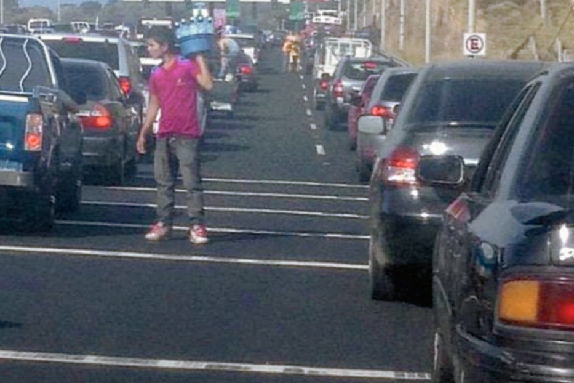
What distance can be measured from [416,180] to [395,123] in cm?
121

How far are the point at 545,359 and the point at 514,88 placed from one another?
6380 mm

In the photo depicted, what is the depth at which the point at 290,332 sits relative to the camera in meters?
10.3

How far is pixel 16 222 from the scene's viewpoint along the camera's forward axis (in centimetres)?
1591

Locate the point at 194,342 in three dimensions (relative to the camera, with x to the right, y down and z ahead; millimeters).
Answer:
(-551, 898, 9873)

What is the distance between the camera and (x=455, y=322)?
661 cm

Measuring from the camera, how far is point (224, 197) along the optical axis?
67.0ft

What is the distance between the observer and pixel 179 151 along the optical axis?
1486 centimetres

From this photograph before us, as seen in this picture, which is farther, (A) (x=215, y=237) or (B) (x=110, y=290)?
(A) (x=215, y=237)

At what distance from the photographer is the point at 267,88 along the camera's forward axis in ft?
189

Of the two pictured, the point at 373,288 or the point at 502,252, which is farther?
the point at 373,288

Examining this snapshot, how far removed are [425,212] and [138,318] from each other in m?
1.99

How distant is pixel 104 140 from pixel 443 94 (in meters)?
9.55

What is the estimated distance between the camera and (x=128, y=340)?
9.85 meters

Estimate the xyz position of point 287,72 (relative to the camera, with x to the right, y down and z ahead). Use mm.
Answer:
(27, -5130, 71576)

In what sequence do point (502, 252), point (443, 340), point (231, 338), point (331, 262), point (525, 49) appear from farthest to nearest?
point (525, 49)
point (331, 262)
point (231, 338)
point (443, 340)
point (502, 252)

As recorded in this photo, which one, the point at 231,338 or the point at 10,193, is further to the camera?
the point at 10,193

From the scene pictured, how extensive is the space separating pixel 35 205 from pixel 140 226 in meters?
1.72

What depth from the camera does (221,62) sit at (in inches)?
1647

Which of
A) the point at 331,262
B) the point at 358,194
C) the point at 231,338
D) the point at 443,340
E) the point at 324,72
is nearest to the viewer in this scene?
the point at 443,340

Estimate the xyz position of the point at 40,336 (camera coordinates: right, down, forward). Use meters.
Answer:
(-1.46, 0.86, 9.82)

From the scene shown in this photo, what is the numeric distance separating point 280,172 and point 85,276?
43.0 ft

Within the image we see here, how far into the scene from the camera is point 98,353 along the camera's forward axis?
9.41 m
